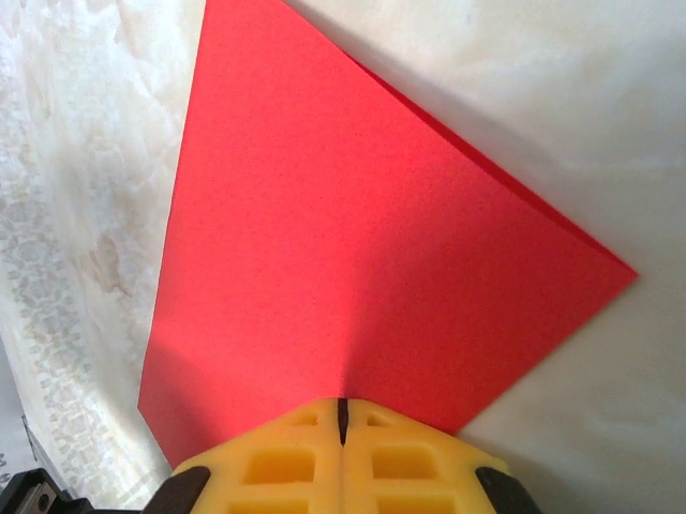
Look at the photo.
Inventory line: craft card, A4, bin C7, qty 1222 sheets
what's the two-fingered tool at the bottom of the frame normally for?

gripping and picking up objects

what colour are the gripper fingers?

yellow-orange

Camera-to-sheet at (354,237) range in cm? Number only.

8.1

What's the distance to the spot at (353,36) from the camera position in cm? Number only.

7.0

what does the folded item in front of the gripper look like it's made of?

It looks like it's made of paper or thin card.

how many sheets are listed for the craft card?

1222 sheets

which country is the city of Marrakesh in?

Marrakesh is in Morocco.

